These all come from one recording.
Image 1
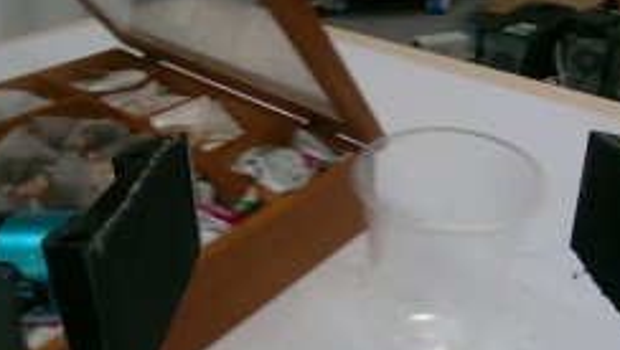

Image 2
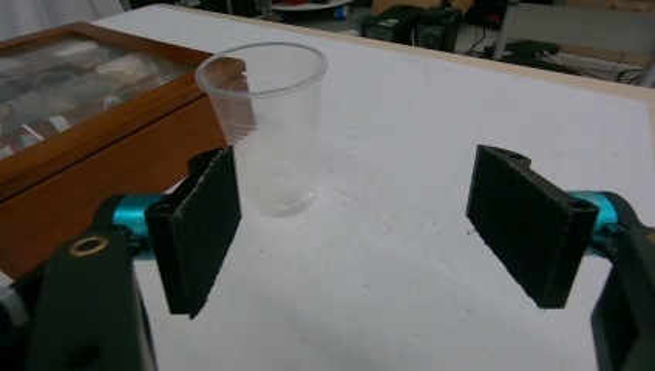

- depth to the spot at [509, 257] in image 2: 92 mm
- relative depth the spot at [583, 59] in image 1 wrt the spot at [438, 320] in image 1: 1425 mm
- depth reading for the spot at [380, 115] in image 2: 318 mm
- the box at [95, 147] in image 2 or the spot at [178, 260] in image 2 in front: the spot at [178, 260] in image 2
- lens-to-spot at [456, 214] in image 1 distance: 243 mm
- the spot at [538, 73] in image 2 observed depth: 387 mm
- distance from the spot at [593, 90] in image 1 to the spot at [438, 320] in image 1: 1690 mm
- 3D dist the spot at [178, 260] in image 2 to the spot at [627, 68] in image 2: 2570 mm
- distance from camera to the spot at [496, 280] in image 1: 196 mm
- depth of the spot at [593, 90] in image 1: 1649 mm
